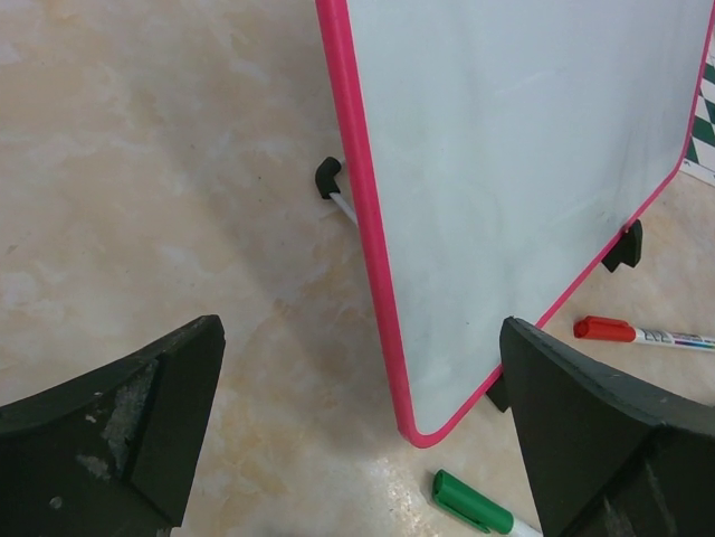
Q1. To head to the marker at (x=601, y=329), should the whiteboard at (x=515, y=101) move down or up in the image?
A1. down

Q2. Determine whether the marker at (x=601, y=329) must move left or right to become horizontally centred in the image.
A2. left

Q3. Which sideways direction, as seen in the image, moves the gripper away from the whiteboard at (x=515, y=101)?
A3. left

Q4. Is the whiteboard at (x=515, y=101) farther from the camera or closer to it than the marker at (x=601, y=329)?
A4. closer

